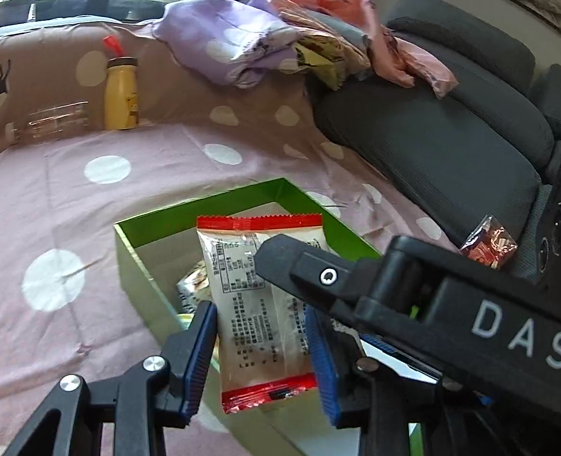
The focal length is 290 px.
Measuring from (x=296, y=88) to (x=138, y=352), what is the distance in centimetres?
73.9

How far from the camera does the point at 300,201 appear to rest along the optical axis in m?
0.327

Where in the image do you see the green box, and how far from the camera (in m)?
[133, 253], 0.179 m

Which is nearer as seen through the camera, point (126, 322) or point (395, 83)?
point (126, 322)

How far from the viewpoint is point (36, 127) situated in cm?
33.4

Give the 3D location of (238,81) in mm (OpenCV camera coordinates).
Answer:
(-86, -313, 561)

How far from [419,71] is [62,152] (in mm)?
843

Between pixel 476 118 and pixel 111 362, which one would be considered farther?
pixel 476 118

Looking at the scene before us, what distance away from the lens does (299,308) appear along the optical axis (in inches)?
4.52

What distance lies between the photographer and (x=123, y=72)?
408mm

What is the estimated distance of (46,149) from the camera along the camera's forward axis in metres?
0.322

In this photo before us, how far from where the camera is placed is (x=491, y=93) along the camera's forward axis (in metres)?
0.641

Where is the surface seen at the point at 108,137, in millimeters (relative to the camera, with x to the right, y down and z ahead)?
(-280, -153, 400)

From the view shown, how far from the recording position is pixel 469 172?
0.614m

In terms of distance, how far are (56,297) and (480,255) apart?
709 mm

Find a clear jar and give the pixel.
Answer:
[53, 122]

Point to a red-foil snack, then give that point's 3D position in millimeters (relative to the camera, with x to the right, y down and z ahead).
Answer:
(490, 241), at (460, 26, 513)

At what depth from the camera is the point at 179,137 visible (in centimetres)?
46.7

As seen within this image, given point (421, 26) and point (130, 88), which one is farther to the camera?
point (421, 26)

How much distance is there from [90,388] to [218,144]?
0.490 metres

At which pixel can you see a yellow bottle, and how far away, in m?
(121, 91), 0.416 m
